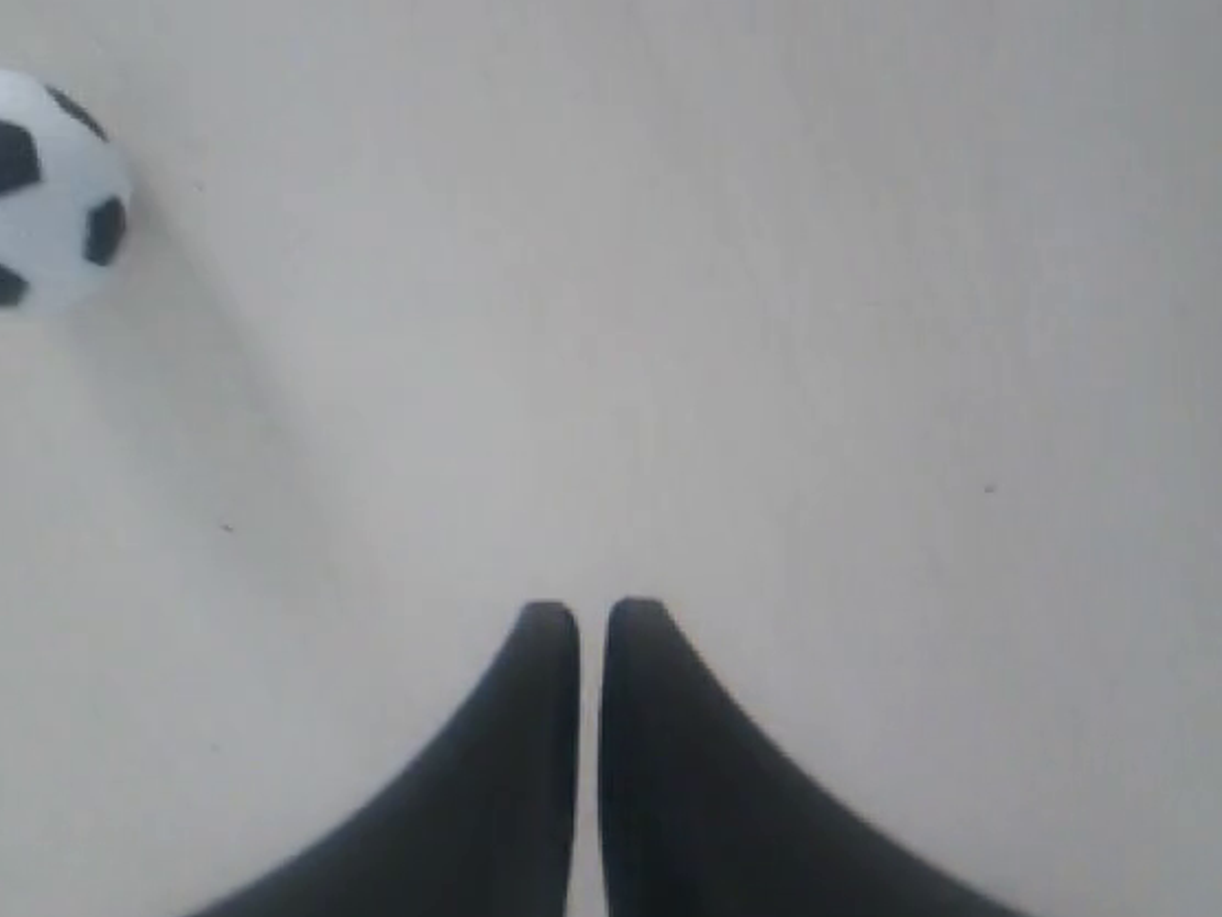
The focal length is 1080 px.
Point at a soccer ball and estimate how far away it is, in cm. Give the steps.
Position in the image: (9, 179)
Edges: (13, 73), (13, 308)
Apparent size = 308 - 73 = 235 px
Physical size ~ 3.2 cm
Distance = focal length * physical size / apparent size = 1080 * 3.2 / 235 = 14.7 cm
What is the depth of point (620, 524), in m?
0.199
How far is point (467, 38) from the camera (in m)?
0.164
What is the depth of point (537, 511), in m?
0.199
